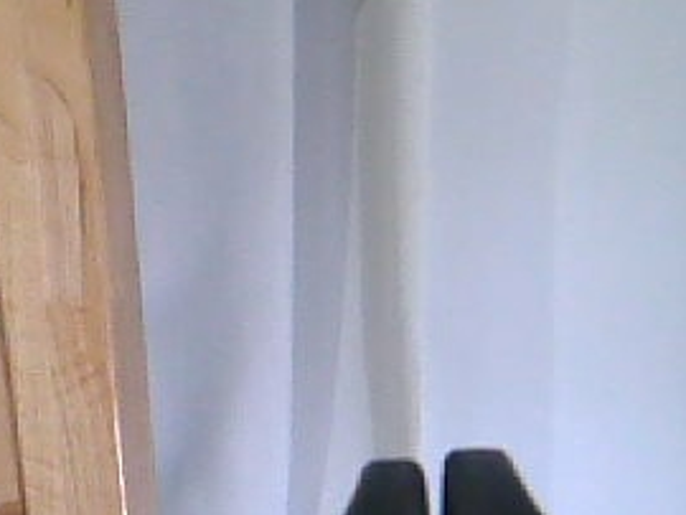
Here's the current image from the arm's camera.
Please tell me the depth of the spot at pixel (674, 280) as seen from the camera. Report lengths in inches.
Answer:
30.4 inches
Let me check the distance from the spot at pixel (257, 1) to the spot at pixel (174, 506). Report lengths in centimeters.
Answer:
33.8 centimeters
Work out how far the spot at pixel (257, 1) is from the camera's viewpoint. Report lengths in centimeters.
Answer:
78.4 centimeters
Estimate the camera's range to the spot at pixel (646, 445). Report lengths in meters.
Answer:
0.803 meters
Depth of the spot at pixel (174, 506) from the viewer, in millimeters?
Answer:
854 millimeters
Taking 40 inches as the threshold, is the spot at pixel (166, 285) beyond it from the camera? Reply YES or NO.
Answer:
NO
